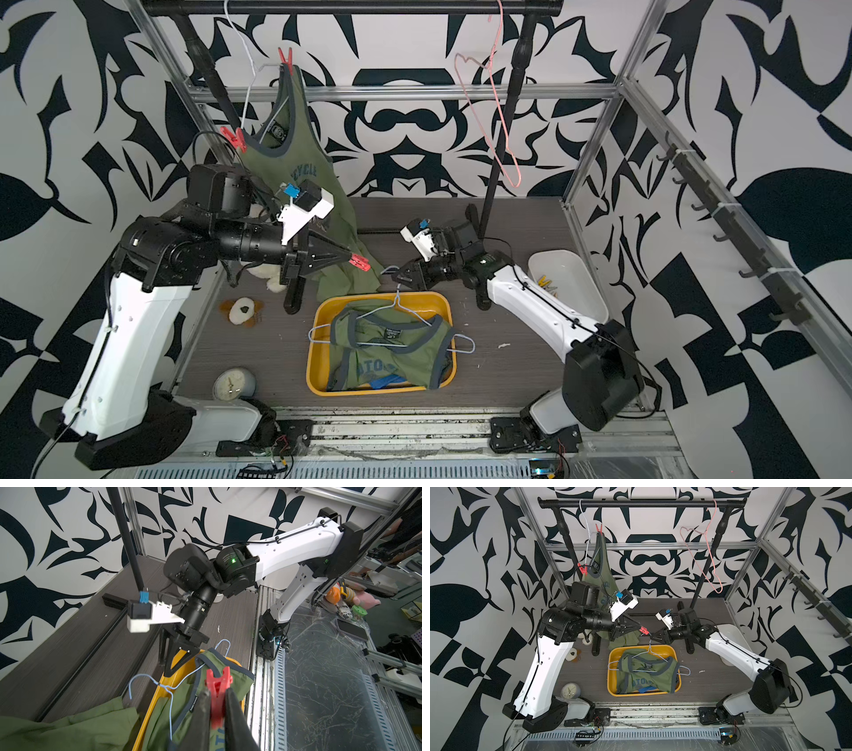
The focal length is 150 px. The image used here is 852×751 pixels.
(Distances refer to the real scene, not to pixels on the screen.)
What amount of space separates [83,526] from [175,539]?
0.370 meters

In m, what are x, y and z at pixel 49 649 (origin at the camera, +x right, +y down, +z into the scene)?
(-0.551, 0.108, 0.489)

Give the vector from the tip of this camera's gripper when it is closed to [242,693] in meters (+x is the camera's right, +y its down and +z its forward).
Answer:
(0.077, 0.160, 0.320)

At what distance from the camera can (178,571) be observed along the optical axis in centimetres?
23.7

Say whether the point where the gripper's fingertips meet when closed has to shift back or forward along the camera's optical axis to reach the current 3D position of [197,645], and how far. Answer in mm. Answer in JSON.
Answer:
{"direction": "forward", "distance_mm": 199}

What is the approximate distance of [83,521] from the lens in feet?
1.731

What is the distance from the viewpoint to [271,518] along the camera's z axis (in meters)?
0.603

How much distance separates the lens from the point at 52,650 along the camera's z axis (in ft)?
1.594

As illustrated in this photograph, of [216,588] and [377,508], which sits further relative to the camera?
[377,508]

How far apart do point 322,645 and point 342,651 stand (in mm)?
90

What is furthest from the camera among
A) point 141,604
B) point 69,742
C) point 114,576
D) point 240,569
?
point 114,576

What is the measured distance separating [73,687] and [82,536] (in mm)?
488

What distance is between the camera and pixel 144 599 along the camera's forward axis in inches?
9.73

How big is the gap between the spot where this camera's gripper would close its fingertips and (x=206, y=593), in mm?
221

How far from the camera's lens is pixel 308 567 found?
393 millimetres

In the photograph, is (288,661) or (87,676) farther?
(288,661)

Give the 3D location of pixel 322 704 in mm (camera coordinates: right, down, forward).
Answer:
(383, 300, 524)

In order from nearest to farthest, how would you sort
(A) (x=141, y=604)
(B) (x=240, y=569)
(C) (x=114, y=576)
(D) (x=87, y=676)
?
(A) (x=141, y=604)
(B) (x=240, y=569)
(D) (x=87, y=676)
(C) (x=114, y=576)

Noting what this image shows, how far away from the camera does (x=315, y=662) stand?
614mm

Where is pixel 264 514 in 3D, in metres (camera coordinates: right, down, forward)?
(0.199, -0.378, 0.599)

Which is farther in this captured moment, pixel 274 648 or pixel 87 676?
pixel 274 648

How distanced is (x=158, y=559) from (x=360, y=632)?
1158mm

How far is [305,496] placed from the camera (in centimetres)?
52.8

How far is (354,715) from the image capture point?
51.8 centimetres

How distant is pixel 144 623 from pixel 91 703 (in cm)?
37.9

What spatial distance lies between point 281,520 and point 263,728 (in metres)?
0.713

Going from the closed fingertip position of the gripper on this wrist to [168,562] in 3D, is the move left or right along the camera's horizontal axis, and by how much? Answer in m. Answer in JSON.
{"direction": "left", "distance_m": 0.078}
